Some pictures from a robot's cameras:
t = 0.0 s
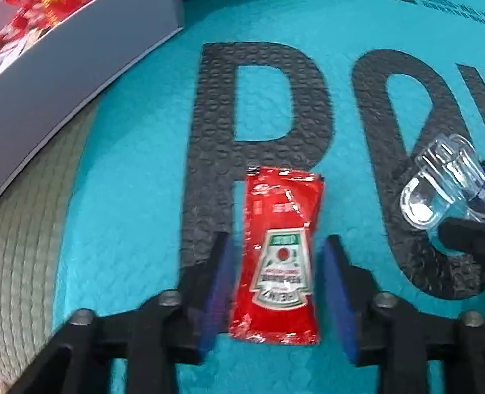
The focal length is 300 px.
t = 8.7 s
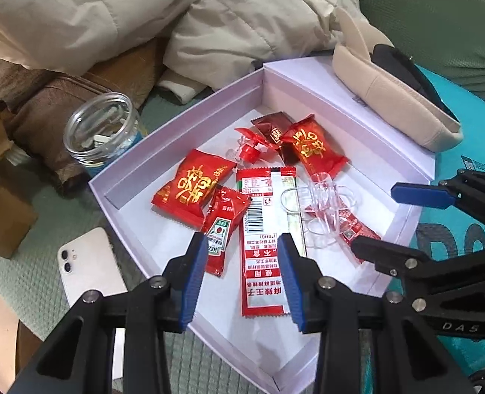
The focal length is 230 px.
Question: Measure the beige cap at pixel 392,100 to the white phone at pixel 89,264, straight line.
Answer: 13.5 inches.

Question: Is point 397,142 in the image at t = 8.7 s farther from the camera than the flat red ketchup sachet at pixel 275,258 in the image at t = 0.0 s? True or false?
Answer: True.

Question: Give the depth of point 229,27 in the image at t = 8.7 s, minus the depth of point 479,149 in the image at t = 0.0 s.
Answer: 3.7 inches.

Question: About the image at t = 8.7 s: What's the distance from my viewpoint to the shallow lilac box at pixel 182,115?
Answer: 7.8 inches.

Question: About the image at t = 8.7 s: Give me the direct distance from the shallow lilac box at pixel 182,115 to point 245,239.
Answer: 4.9 inches.

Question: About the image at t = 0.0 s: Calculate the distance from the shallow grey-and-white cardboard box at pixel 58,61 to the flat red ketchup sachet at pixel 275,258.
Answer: 5.9 inches.

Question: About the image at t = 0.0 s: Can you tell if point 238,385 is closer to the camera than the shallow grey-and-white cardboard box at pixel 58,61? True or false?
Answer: True.

